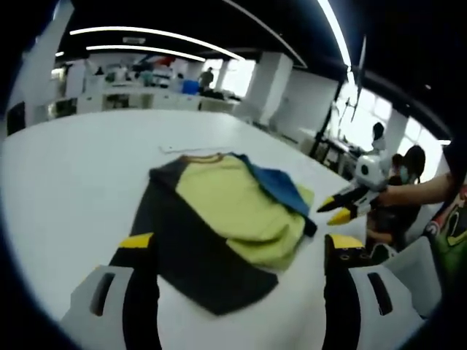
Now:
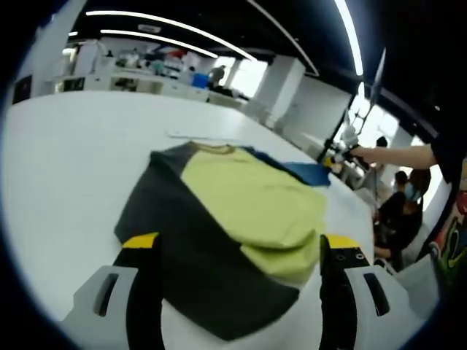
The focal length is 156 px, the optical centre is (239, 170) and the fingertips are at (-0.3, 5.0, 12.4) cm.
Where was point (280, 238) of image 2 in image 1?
[260, 232]
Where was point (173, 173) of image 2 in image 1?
[169, 187]
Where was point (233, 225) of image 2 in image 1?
[219, 224]
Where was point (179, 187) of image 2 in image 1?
[175, 198]
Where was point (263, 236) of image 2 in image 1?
[245, 232]
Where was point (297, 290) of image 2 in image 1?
[275, 275]
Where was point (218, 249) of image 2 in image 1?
[208, 243]
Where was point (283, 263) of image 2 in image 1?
[262, 253]
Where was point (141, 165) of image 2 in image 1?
[142, 183]
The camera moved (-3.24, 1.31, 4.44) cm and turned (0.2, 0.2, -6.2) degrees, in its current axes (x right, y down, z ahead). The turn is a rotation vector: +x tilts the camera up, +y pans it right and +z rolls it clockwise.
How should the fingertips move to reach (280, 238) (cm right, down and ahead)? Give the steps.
Match in image 1: (260, 232)
Lens distortion: too large to triangulate
Depth by eye ≈ 17.8 cm
Right of the camera ≈ 5.1 cm
Down from the camera ≈ 8.5 cm
Offset = (right, down, depth) − fingertips = (5.1, 8.5, 17.8) − (-0.3, 5.0, 12.4) = (5.4, 3.5, 5.4) cm
Between the fingers? no
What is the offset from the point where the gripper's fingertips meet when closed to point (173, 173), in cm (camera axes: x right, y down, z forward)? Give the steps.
Match in image 1: (169, 187)
Lens distortion: small
Without the rotation = (169, 187) rotated by (-0.2, -0.2, 6.2) degrees = (167, 180)
Disparity in y = 180 − 173 = 7 px, too small to triangulate
Depth by eye ≈ 22.5 cm
Right of the camera ≈ -10.3 cm
Down from the camera ≈ 0.5 cm
Offset = (right, down, depth) − fingertips = (-10.3, 0.5, 22.5) − (-0.3, 5.0, 12.4) = (-10.0, -4.5, 10.1) cm
Between the fingers? no
